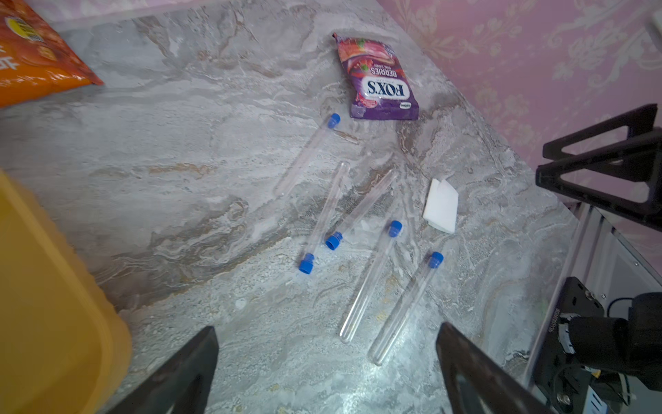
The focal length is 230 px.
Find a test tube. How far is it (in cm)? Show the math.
Location: (401, 314)
Edges: (372, 361), (438, 252)
Size in pixels = √((438 - 372)² + (361 - 252)²) = 127 px
Actual size ≈ 15.9 cm
Distance = focal length × actual size / size in pixels = 230 × 15.9 / 127 = 28.8 cm
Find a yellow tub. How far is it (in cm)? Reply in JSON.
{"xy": [65, 341], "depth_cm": 19.4}
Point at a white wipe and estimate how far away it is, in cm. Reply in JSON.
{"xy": [440, 213], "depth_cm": 36.7}
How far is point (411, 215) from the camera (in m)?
0.352
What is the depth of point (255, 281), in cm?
25.8
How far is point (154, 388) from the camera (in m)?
0.064
